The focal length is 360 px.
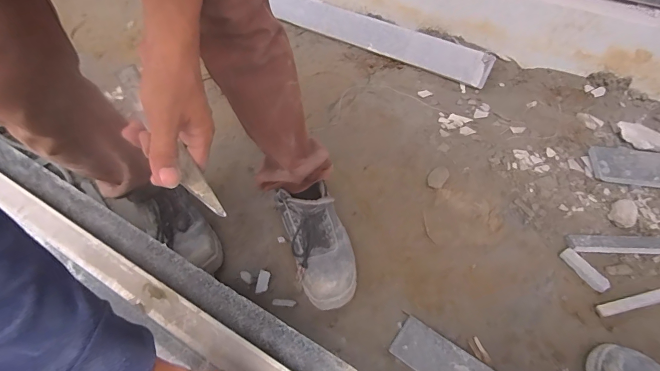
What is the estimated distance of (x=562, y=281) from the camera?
0.678 meters

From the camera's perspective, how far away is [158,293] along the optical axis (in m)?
0.461

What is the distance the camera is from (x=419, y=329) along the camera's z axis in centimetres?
62.8

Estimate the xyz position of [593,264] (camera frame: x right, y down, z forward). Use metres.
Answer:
(0.521, 0.157, 0.697)

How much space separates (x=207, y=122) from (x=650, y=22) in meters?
1.092

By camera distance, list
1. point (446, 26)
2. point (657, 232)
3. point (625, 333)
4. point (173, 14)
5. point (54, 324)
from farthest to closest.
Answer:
point (446, 26) > point (657, 232) > point (625, 333) > point (173, 14) > point (54, 324)

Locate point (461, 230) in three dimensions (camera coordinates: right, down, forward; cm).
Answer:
(27.5, 9.4, 75.1)

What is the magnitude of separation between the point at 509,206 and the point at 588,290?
21.3 cm

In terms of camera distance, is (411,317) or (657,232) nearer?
(411,317)

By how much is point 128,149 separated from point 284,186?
24.9 cm

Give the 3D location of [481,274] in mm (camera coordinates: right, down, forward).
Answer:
(296, 174, 697)

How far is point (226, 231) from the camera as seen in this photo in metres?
0.786

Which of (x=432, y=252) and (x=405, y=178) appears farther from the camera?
(x=405, y=178)

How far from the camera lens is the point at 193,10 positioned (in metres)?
0.348

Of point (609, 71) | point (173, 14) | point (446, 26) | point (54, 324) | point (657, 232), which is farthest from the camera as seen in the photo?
point (446, 26)

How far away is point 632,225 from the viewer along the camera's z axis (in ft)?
2.424

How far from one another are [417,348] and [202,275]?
37.0cm

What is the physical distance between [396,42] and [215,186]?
2.257ft

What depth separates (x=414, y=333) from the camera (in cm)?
62.5

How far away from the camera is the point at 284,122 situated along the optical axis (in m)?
0.521

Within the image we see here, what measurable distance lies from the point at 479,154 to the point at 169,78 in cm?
71.9

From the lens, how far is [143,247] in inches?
21.18

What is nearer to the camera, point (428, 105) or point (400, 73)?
point (428, 105)
